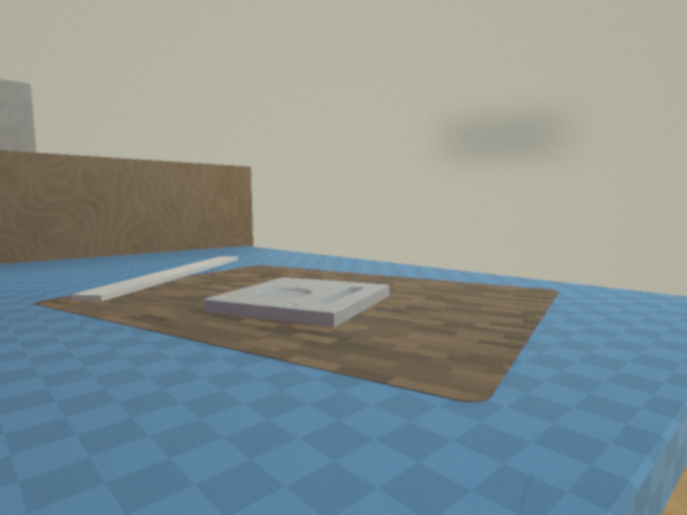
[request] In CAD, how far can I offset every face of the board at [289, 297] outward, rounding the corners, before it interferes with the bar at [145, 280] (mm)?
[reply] 109 mm
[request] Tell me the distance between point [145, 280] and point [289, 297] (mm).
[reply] 184 mm
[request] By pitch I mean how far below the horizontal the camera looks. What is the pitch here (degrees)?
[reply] 7 degrees
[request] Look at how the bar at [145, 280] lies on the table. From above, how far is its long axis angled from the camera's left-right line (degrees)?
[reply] 81 degrees
